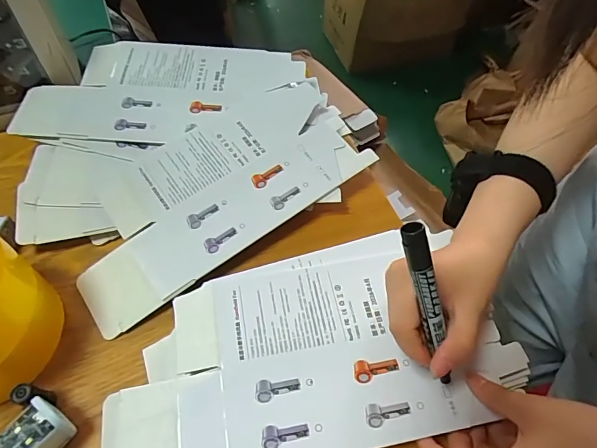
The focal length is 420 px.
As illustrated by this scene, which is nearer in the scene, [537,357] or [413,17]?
[537,357]

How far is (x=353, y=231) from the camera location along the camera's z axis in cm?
40.7

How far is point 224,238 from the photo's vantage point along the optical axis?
1.216ft

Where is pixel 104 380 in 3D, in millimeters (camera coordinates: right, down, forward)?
(-149, 120, 321)

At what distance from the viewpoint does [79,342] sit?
1.101 ft

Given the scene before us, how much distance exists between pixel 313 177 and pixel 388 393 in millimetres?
202

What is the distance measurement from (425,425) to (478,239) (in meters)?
0.135

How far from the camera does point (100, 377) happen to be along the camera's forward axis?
1.055 ft

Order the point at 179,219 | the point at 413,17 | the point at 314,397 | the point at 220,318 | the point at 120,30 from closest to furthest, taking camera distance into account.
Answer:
the point at 314,397, the point at 220,318, the point at 179,219, the point at 120,30, the point at 413,17

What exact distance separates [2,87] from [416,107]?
1469 millimetres

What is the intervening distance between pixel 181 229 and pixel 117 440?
0.558ft

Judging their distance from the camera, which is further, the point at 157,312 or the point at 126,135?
the point at 126,135

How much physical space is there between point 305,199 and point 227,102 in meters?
0.140

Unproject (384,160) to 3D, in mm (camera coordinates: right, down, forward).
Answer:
(210, -154, 1007)

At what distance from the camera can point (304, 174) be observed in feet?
1.315

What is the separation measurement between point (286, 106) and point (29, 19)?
0.263 metres

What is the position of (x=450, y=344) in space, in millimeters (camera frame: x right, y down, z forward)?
(96, 76, 261)

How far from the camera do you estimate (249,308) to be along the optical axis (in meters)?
0.322

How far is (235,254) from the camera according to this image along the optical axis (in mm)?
365

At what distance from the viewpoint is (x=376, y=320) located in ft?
1.047

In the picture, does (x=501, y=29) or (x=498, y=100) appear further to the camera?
(x=501, y=29)

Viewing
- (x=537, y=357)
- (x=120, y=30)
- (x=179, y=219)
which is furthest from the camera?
(x=120, y=30)

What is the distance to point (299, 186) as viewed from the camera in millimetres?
396
